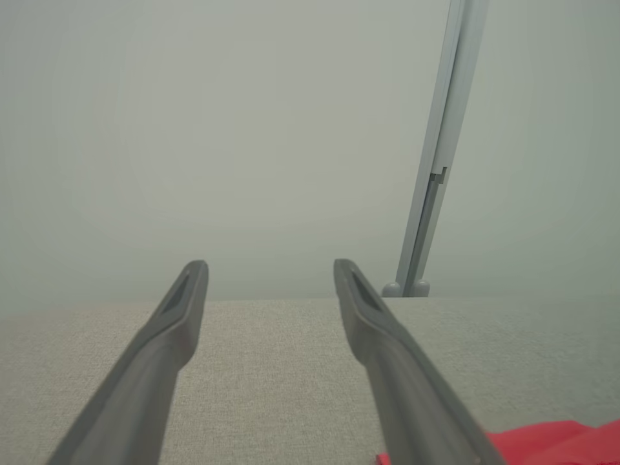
Q: Distance of the surface at (307,282) relative to the pale metal post at pixel (436,162)?
A: Approx. 37.1 cm.
Q: How far does the pale metal post at pixel (436,162) lie from the point of view of this shot?
A: Approx. 68.8 cm.
Q: If I'm looking through this camera, how far away is the surface at (38,359)?
A: Approx. 26.7 cm.
Q: How far does the surface at (307,282) lie from the point of view of this shot?
A: Approx. 70.1 cm.
Q: distance from camera to the surface at (423,209)?
A: Approx. 71.9 cm.
Q: Camera-to-surface at (314,258) range?
A: Approx. 68.7 cm.
Q: Check if the surface at (58,179) is closer to camera than the surface at (312,324).
A: No.
Q: How far from the camera would you say the surface at (85,356) is?
A: Approx. 27.3 cm.
